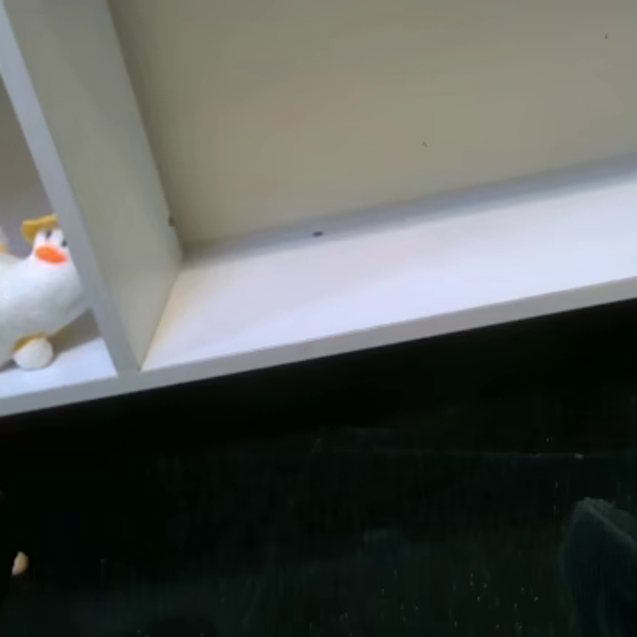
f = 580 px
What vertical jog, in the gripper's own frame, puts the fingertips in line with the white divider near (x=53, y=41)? up by 6.2cm
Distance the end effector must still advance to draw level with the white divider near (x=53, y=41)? 24.4cm
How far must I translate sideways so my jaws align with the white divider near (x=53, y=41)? left by 12.2cm
